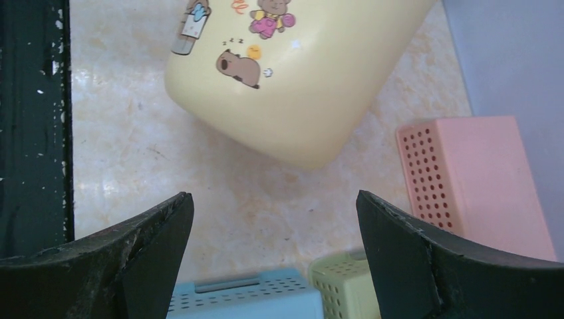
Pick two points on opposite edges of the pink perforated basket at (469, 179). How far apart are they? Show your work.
Physical size ≈ 20.9 cm
Edges: (412, 207), (533, 181)
Size in pixels = sqrt((533 - 412)^2 + (207 - 181)^2) = 124 px
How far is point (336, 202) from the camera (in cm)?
44.8
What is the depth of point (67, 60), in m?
0.36
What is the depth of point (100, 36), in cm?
38.3
